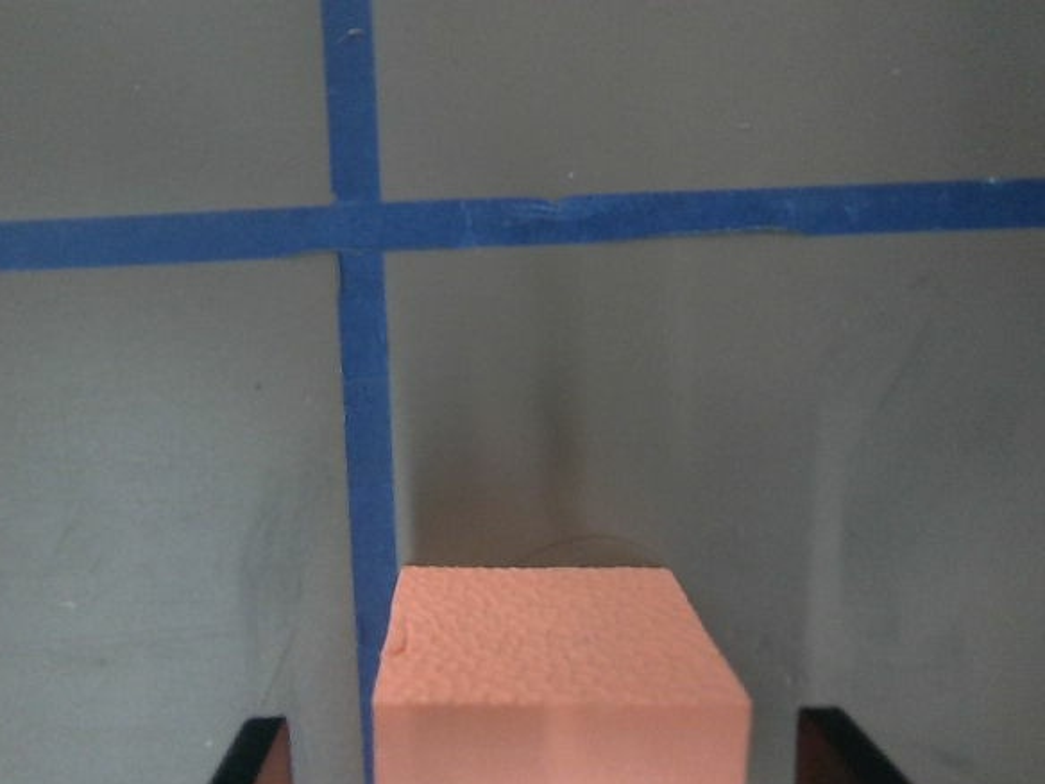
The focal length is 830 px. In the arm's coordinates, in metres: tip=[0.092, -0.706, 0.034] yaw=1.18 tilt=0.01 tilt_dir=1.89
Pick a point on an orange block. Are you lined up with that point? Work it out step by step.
Orange block: pixel (552, 715)
Spot straight below the gripper: (537, 731)
Offset right in the image ≈ 0.000 m
Offset up in the image ≈ 0.018 m
Image right, in the arm's axes = (cos(yaw), sin(yaw)) = (cos(1.18), sin(1.18)) = (0.381, 0.925)
Image up, in the arm's axes = (-sin(yaw), cos(yaw)) = (-0.925, 0.381)
Move = offset right × image right + offset up × image up = 0.000 × (0.381, 0.925) + 0.018 × (-0.925, 0.381) = (-0.017, 0.007) m
Target = tip + move = (0.092, -0.706) + (-0.017, 0.007) = (0.075, -0.699) m
Length of the move = √((-0.017)² + 0.007²) = 0.018 m
Lined up (within 0.02 m)? 0.018 < 0.02, so yes
